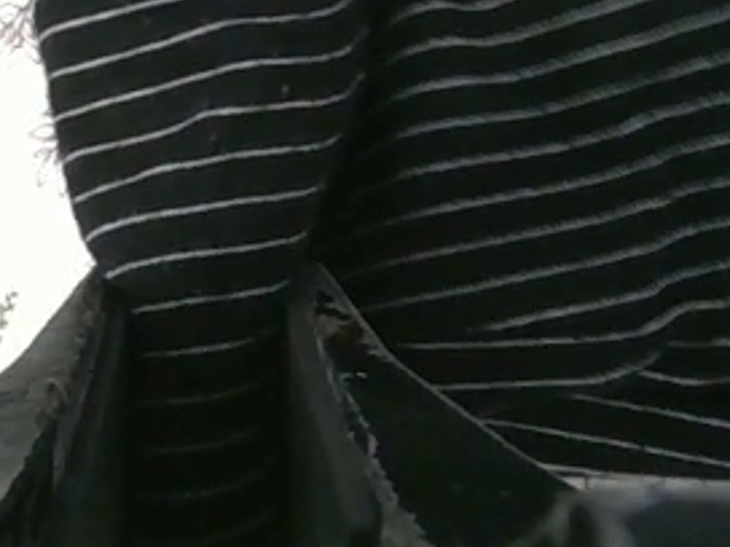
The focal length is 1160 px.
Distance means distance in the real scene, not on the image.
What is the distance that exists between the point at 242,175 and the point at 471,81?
1.41 inches

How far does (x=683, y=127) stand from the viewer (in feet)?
0.503

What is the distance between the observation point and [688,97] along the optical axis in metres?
0.152

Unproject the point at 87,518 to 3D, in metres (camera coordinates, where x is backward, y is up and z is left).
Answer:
(-0.102, -0.021, 0.024)

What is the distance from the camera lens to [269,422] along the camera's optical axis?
0.459 ft

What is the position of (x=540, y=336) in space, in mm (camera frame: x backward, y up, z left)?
(-164, -8, -23)

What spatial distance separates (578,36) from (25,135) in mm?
86

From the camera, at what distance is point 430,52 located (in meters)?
0.157

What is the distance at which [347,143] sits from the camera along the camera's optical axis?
152 millimetres

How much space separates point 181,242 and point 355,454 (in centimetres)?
5.7

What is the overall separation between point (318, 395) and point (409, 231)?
0.194 ft

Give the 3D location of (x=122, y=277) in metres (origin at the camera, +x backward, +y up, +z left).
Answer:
(-0.137, 0.000, 0.029)

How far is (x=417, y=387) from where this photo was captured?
0.338 feet

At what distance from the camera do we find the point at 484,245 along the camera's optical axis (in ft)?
0.532

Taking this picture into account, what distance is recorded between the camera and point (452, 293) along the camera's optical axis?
16.5 cm

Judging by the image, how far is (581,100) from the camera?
156 millimetres
